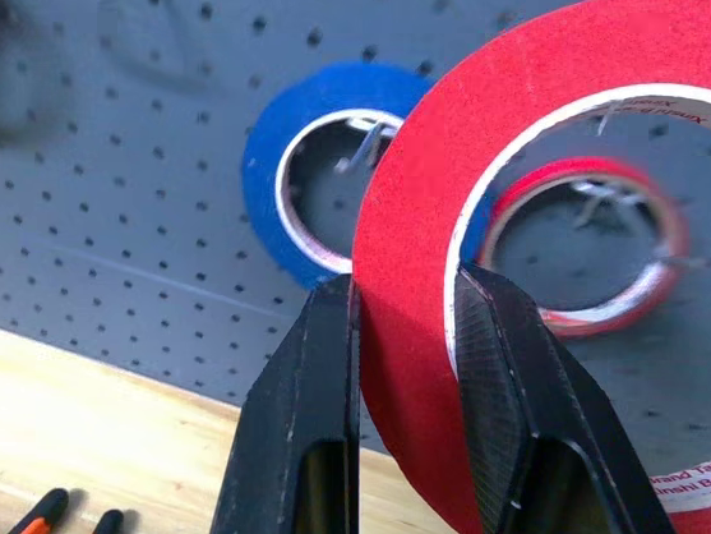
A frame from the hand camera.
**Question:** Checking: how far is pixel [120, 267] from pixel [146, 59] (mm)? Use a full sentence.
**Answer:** The Euclidean distance from pixel [120, 267] to pixel [146, 59] measures 144 mm.

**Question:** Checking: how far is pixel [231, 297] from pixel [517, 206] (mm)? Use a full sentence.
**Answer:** The Euclidean distance from pixel [231, 297] to pixel [517, 206] measures 186 mm.

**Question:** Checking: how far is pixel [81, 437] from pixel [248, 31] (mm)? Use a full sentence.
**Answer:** The Euclidean distance from pixel [81, 437] to pixel [248, 31] measures 280 mm.

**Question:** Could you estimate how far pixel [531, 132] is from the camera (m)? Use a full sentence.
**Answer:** Along the camera's viewing axis, pixel [531, 132] is 0.091 m out.

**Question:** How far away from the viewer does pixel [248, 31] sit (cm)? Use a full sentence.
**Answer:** Looking through the camera, pixel [248, 31] is about 21.5 cm away.

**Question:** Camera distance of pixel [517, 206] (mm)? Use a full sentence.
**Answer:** From the lens, pixel [517, 206] is about 200 mm away.

